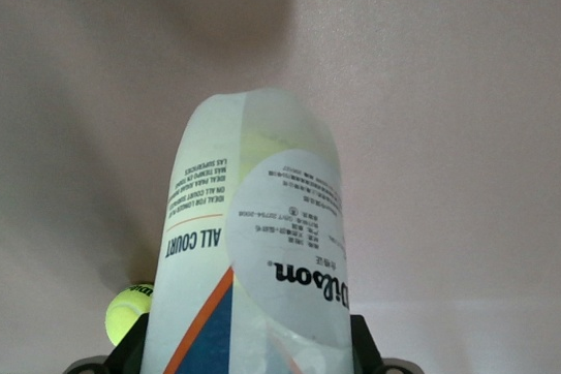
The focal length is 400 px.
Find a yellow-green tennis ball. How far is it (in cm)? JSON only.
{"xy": [132, 302], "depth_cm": 39.1}
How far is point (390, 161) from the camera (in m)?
0.298
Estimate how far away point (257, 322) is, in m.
0.106
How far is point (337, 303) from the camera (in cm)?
12.2
